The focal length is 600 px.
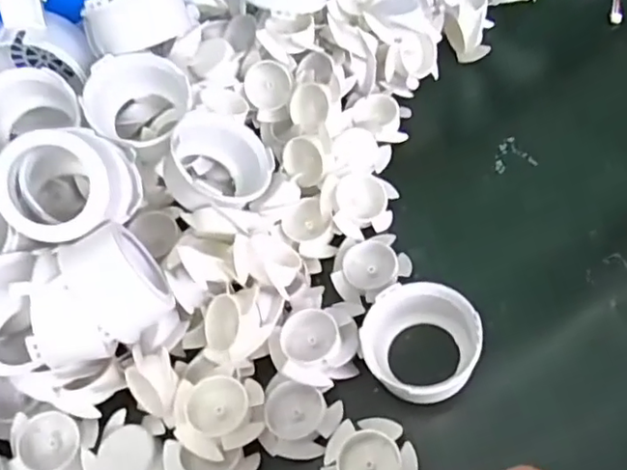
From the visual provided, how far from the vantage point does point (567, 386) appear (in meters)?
0.277

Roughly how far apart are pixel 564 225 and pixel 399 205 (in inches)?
3.54

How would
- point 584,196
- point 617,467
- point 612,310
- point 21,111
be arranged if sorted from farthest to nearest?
1. point 21,111
2. point 584,196
3. point 612,310
4. point 617,467

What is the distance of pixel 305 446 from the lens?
0.898 feet

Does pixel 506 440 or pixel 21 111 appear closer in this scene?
pixel 506 440

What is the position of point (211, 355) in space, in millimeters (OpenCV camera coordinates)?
(-50, 59, 297)

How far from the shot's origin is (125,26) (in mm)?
324

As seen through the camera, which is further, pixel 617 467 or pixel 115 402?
pixel 115 402

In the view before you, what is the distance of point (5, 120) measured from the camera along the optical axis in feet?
1.151

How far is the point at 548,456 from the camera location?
0.868ft

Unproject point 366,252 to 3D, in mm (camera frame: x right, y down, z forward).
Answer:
(28, 9, 317)

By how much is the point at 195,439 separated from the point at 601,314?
201 millimetres

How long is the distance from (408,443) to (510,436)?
0.048 m

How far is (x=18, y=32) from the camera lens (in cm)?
33.3

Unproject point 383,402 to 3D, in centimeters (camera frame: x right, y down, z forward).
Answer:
(3.3, 8.0, 28.4)

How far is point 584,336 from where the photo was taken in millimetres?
284

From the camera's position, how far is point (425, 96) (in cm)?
38.0

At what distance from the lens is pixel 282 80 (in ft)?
1.195

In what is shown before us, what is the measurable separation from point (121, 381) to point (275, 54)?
0.197m

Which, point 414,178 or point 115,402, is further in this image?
point 414,178

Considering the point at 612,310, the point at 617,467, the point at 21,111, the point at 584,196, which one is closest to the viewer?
the point at 617,467

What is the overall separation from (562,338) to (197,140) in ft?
0.733

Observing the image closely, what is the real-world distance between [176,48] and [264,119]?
0.215ft
